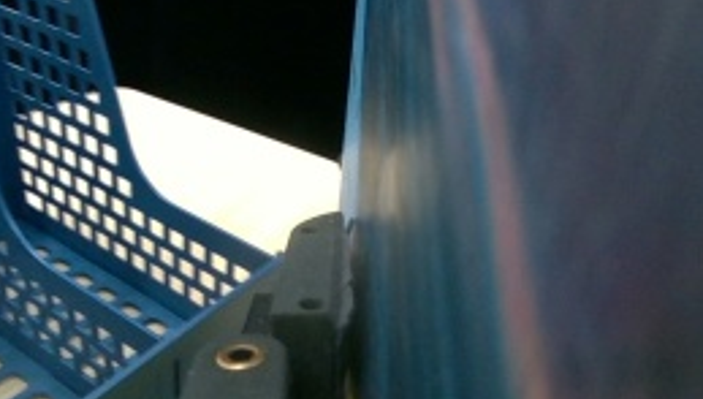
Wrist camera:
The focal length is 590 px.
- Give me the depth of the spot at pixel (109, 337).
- Approximately 292 mm.
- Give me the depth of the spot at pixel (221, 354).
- Approximately 81 mm.
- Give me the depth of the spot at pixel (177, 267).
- Approximately 370 mm.
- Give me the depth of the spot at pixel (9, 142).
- Approximately 407 mm.
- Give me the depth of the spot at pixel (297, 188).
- Approximately 577 mm.
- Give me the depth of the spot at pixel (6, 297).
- Approximately 325 mm.
